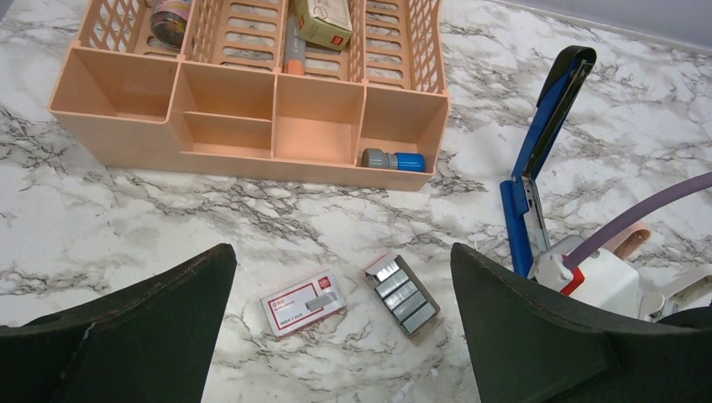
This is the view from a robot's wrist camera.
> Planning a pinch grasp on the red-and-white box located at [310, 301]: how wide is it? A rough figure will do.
approx. 0.04 meters
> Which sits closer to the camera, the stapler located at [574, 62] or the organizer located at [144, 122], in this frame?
the organizer
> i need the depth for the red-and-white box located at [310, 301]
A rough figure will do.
approx. 0.33 meters
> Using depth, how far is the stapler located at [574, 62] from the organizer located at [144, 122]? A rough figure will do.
approx. 0.38 meters
